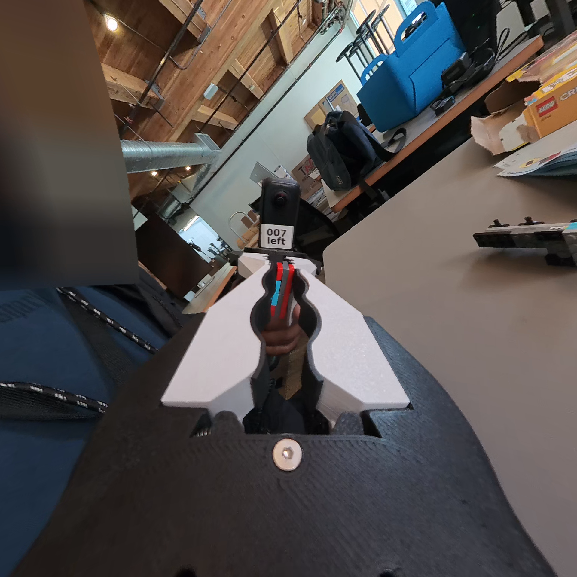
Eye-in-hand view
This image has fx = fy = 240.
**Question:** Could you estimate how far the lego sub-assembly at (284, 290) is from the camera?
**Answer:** It's roughly 0.143 m from the lens.

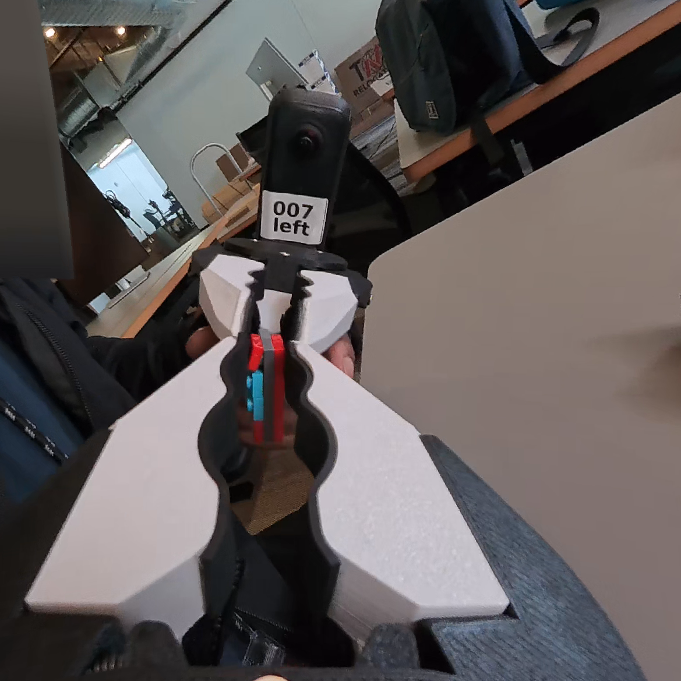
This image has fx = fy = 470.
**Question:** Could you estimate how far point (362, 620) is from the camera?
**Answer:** It's roughly 0.067 m from the lens.

